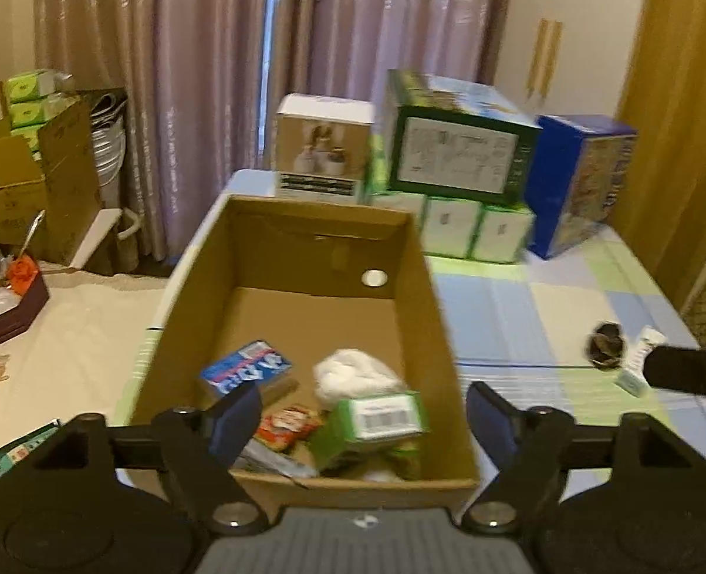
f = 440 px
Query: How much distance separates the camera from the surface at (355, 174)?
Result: ~62.1 centimetres
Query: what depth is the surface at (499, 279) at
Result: ~63.2 centimetres
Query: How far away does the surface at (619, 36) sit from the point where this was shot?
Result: ~68.8 centimetres
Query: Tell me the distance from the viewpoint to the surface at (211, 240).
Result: ~41.9 centimetres
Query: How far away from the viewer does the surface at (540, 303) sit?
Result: ~59.4 centimetres
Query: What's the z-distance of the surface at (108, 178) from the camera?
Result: ~135.9 centimetres
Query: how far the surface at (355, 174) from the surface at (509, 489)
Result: ~58.9 centimetres
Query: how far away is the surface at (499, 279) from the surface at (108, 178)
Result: ~136.3 centimetres
